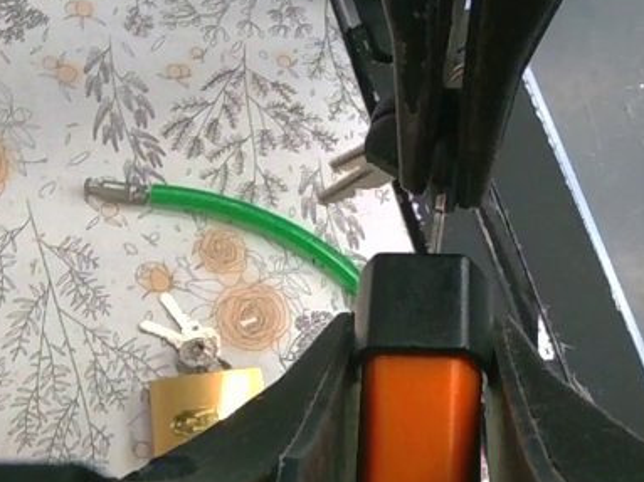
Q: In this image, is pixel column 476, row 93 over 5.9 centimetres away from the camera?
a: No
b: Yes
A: b
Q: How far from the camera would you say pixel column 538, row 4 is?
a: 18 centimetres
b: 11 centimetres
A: b
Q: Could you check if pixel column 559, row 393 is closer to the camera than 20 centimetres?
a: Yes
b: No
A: a
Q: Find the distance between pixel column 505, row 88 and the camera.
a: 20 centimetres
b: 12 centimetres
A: b
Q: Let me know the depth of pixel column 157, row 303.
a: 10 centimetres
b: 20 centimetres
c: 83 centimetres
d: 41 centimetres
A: d
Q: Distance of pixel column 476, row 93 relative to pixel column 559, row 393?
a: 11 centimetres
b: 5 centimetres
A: b
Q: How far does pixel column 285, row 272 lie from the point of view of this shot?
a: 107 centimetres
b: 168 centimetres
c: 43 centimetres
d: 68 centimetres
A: c
